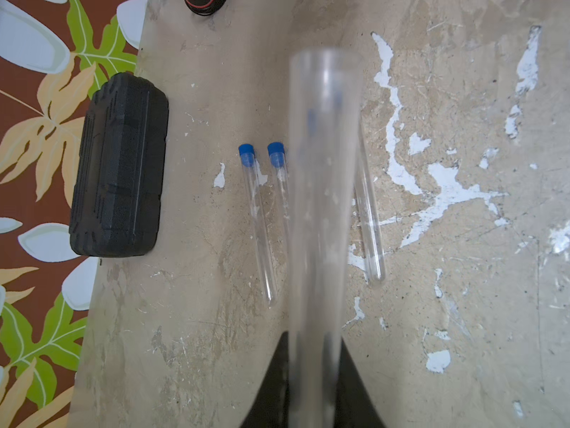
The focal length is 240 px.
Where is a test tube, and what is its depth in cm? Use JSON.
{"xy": [263, 253], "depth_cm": 24.7}
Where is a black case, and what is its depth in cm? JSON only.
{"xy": [118, 188], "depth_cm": 31.4}
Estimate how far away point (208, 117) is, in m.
0.328
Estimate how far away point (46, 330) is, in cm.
42.1
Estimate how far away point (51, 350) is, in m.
0.427
